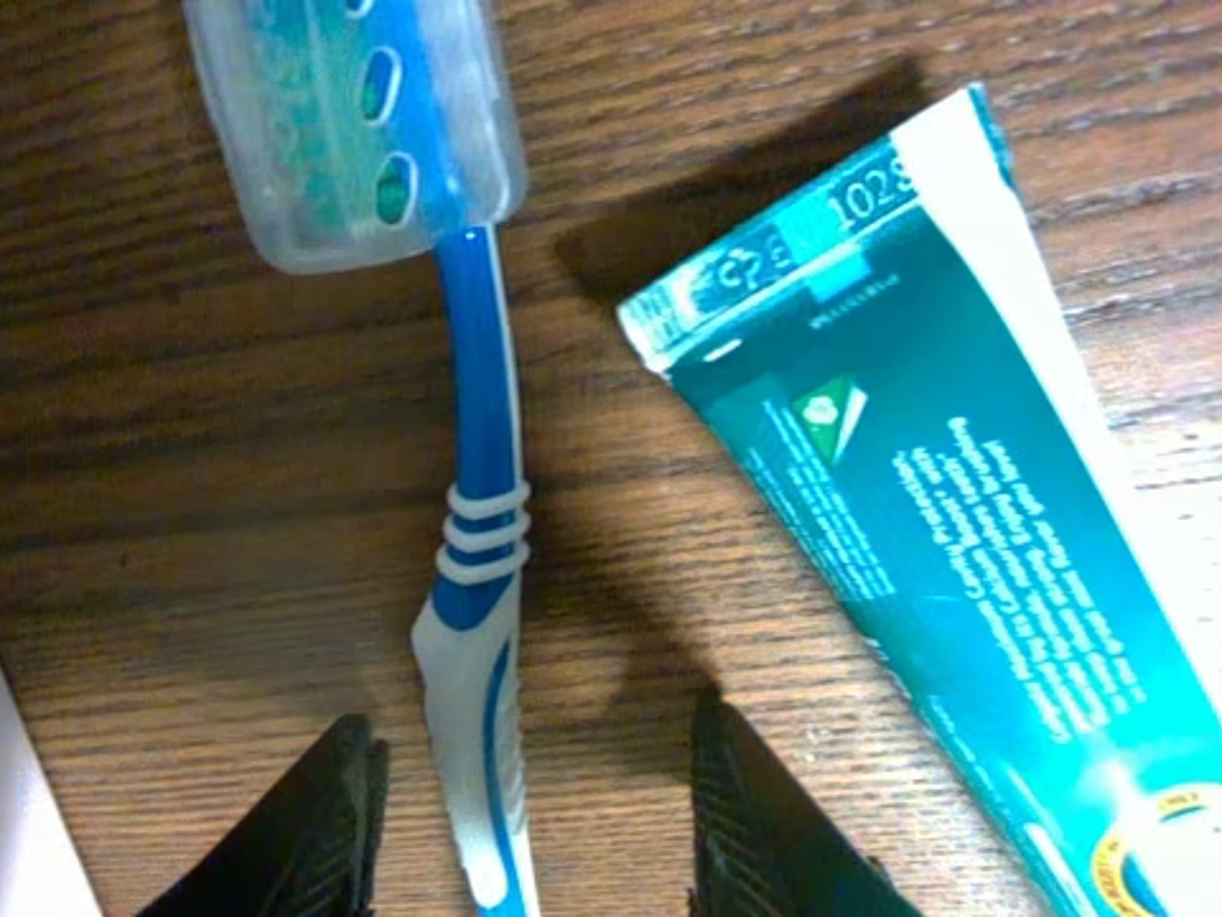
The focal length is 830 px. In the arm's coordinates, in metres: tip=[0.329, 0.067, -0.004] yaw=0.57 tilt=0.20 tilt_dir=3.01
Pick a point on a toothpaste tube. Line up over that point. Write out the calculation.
Toothpaste tube: at (968, 513)
Going straight down, the gripper lands at: (504, 741)
Error right in the picture ≈ 0.042 m
Error up in the picture ≈ 0.036 m
Picture right, in the arm's axes = (cos(yaw), sin(yaw)) = (cos(0.57), sin(0.57)) = (0.842, 0.540)
Picture up, in the arm's axes = (-sin(yaw), cos(yaw)) = (-0.540, 0.842)
Move = error right × picture right + error up × picture up = 0.042 × (0.842, 0.540) + 0.036 × (-0.540, 0.842) = (0.016, 0.053) m
Target = tip + move = (0.329, 0.067) + (0.016, 0.053) = (0.345, 0.120) m
Distance to move = √(0.016² + 0.053²) = 0.055 m
Lined up already (within 0.02 m)? 0.055 ≥ 0.02, so no
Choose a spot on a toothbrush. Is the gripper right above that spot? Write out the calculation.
Toothbrush: at (464, 434)
Going straight down, the gripper lands at: (504, 741)
Error right in the picture ≈ -0.004 m
Error up in the picture ≈ 0.038 m
Picture right, in the arm's axes = (cos(yaw), sin(yaw)) = (cos(0.57), sin(0.57)) = (0.842, 0.540)
Picture up, in the arm's axes = (-sin(yaw), cos(yaw)) = (-0.540, 0.842)
Move = error right × picture right + error up × picture up = -0.004 × (0.842, 0.540) + 0.038 × (-0.540, 0.842) = (-0.024, 0.030) m
Target = tip + move = (0.329, 0.067) + (-0.024, 0.030) = (0.305, 0.097) m
Distance to move = √((-0.024)² + 0.030²) = 0.038 m
Lined up (within 0.02 m)? 0.038 ≥ 0.02, so no
